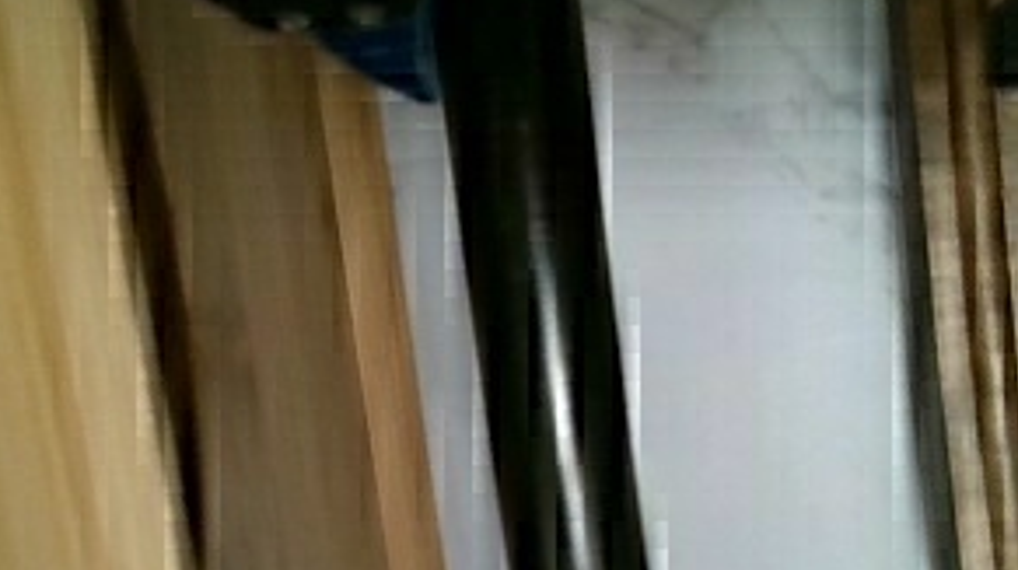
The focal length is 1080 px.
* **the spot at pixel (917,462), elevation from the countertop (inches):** 0.0
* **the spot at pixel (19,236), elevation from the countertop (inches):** 5.1
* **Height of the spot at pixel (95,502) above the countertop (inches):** 5.1
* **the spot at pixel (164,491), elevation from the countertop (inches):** 5.0
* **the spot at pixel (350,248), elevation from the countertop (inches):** 0.8
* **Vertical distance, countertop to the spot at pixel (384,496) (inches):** 0.8
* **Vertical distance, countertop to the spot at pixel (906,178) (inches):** 0.0
